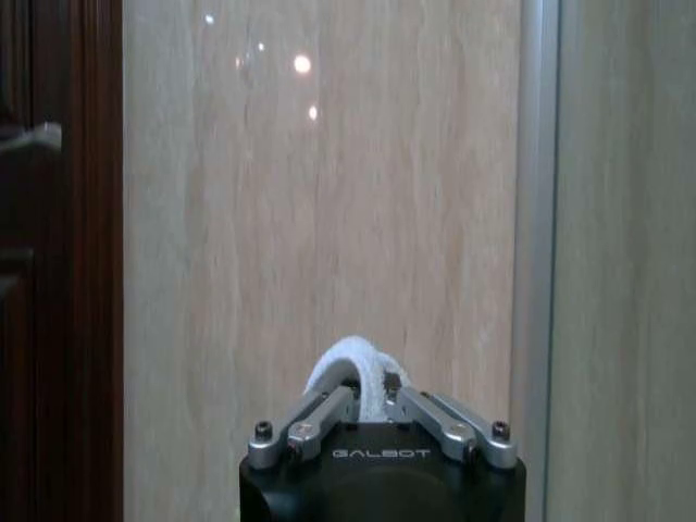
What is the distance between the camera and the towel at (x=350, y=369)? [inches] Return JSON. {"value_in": 7.9}
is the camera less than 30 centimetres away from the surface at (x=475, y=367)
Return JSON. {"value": false}
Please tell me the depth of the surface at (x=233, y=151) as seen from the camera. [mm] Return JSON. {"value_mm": 452}
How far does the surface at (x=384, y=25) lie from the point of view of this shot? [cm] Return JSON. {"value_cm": 46.2}
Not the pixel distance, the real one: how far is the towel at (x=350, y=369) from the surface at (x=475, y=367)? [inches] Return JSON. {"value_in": 12.9}
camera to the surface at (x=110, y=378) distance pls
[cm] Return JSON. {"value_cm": 43.1}
